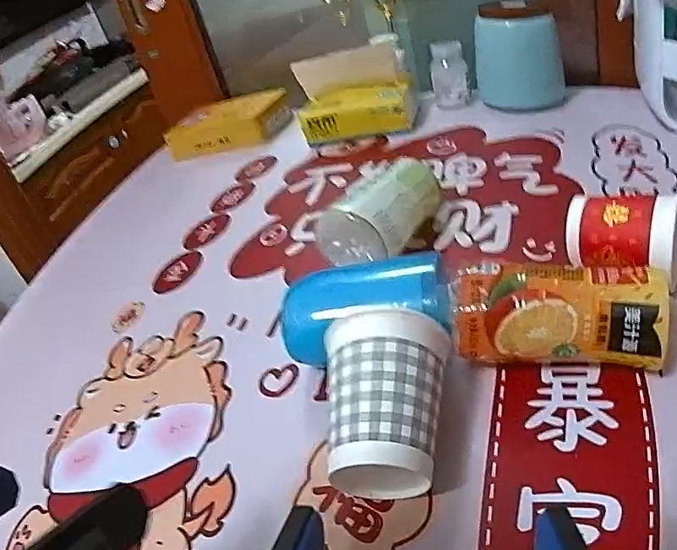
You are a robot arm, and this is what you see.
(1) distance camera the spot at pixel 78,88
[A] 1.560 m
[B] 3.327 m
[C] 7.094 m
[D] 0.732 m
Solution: [A] 1.560 m
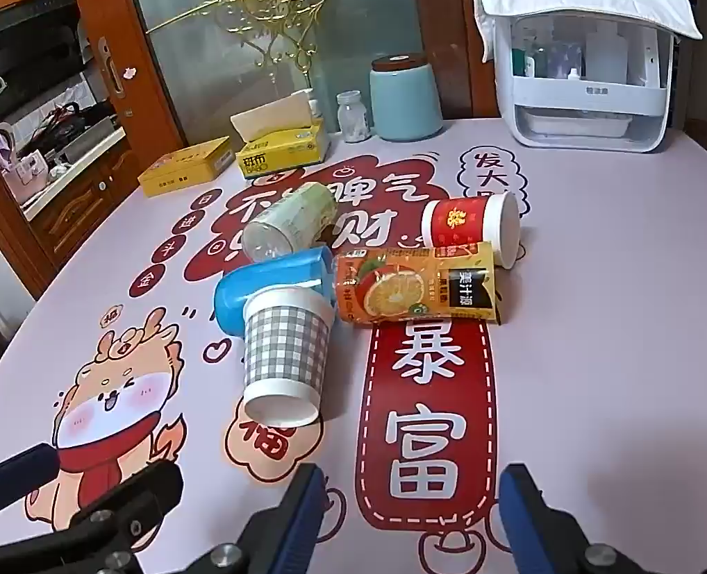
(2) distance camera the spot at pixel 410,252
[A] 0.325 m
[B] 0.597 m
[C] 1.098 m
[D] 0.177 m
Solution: [A] 0.325 m
